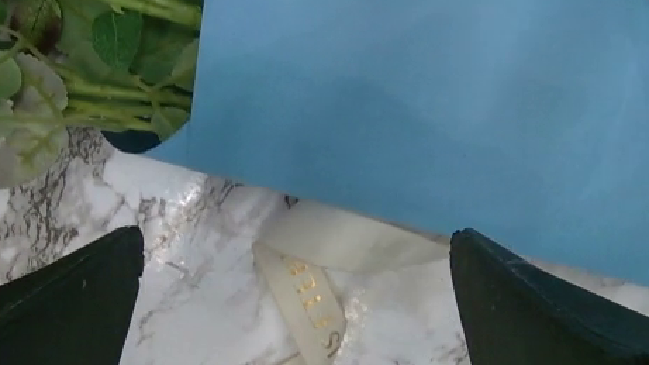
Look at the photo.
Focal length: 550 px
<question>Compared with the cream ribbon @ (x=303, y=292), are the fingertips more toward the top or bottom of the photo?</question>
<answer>top</answer>
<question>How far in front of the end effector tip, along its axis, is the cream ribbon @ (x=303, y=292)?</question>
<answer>roughly 3.8 cm</answer>
